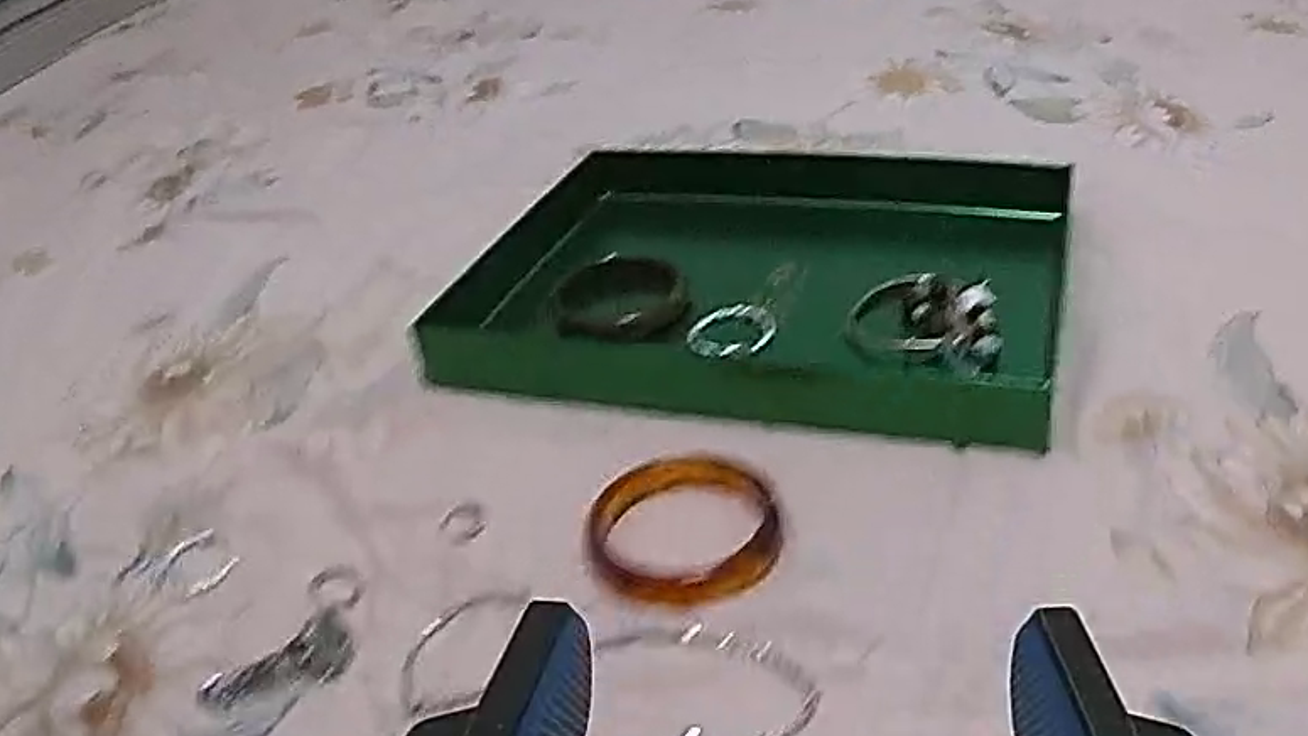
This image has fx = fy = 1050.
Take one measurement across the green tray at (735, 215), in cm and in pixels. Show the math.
True span ≈ 30.9 cm
Edge pixels: (477, 260), (1060, 310)
Apparent span = √((1060 - 477)² + (310 - 260)²) = 585 px
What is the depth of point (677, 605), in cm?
36.5
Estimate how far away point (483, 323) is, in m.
0.538
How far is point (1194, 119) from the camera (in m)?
0.722
